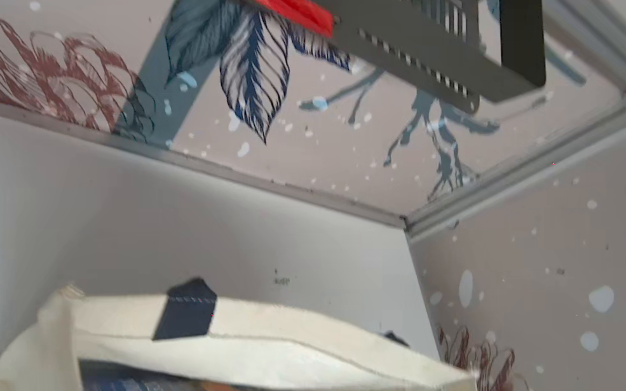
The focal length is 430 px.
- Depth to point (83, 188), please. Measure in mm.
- 479 millimeters.
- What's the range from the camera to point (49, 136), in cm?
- 47.8 centimeters.
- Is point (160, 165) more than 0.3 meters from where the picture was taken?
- Yes.
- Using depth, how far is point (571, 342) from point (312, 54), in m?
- 0.575 meters.
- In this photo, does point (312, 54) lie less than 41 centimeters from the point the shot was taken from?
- No.
